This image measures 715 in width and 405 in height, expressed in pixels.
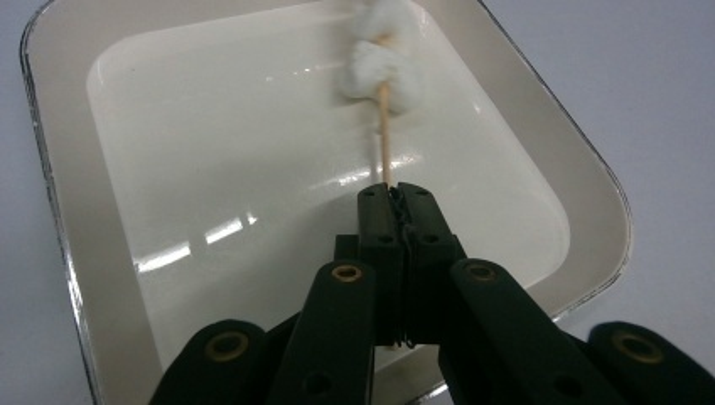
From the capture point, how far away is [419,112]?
0.449 feet

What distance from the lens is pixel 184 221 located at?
0.351ft

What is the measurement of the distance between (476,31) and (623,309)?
0.370 feet

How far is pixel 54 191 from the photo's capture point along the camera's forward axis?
87 mm

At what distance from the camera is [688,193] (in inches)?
5.69

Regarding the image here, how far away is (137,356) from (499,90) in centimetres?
14.3

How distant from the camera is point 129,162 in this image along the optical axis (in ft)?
0.365

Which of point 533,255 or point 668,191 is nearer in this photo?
point 533,255

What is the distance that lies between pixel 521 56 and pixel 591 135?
0.154ft

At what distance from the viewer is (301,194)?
0.116 metres

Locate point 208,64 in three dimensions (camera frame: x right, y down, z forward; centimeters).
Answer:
(-5.3, -4.9, 13.0)

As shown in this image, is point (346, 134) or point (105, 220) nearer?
point (105, 220)

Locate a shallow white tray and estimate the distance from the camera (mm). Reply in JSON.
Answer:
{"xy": [68, 220], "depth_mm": 86}

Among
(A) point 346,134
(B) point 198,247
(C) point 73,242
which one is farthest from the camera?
(A) point 346,134

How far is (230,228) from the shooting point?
0.108 meters

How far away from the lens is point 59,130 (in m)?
0.097

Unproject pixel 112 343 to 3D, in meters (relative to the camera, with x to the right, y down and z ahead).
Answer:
(-0.056, 0.032, 0.082)

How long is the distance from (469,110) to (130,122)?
0.390 feet
